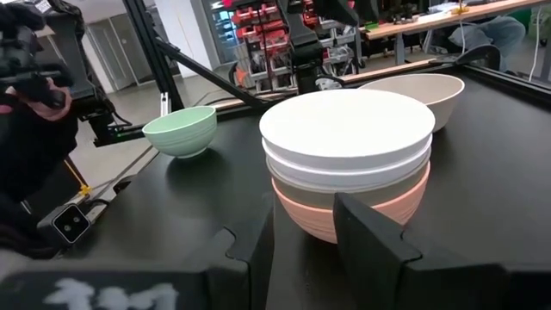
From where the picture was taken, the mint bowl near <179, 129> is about fifty-one centimetres away.
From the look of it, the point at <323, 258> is twenty-eight centimetres from the camera.
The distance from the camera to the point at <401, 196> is twenty centimetres.
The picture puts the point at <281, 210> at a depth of thirty-six centimetres.
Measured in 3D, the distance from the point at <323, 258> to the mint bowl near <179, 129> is thirty-five centimetres.
